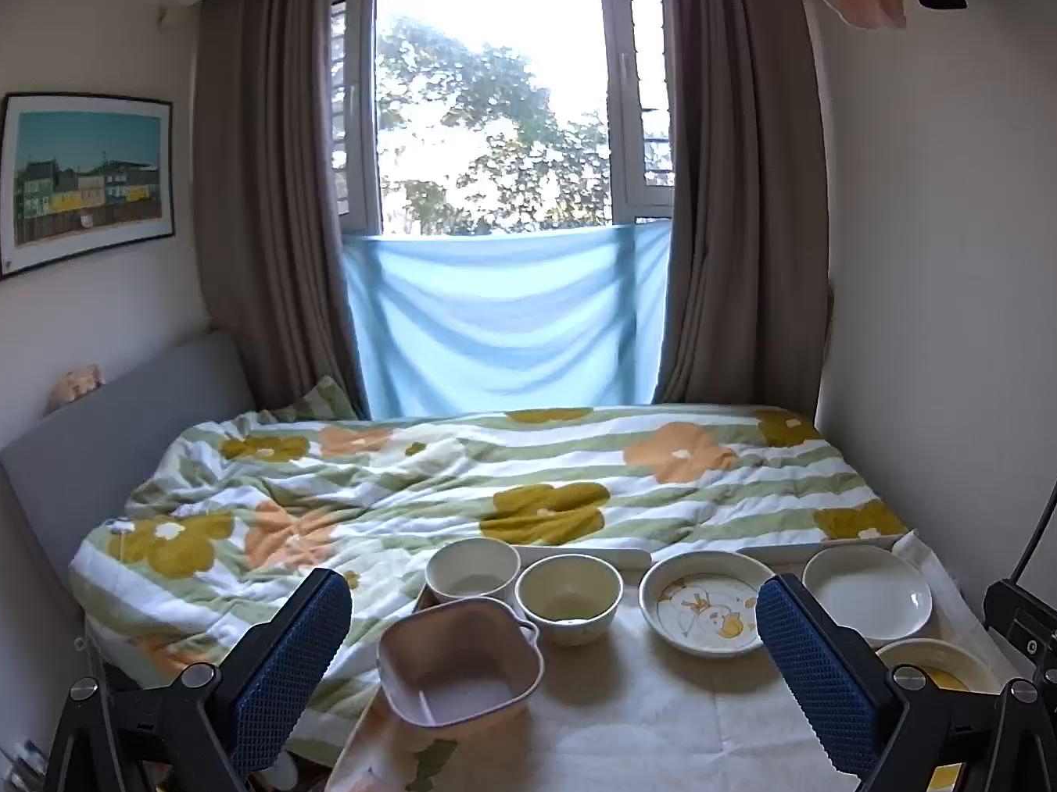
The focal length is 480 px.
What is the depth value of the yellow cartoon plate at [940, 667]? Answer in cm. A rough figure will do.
35 cm.

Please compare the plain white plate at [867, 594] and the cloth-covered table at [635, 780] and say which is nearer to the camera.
The cloth-covered table.

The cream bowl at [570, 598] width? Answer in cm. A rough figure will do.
11 cm.

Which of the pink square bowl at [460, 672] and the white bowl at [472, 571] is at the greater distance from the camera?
The white bowl.

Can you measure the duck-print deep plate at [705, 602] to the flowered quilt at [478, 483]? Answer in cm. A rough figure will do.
73 cm.

